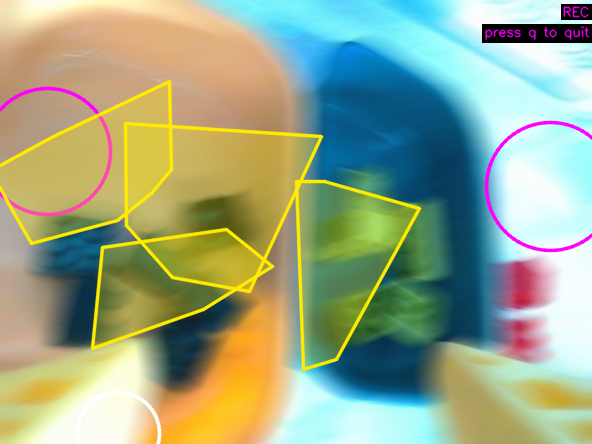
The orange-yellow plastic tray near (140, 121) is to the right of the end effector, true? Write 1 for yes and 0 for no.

0

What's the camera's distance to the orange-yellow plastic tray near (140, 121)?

roughly 23.2 centimeters

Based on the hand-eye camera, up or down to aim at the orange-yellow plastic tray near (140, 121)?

up

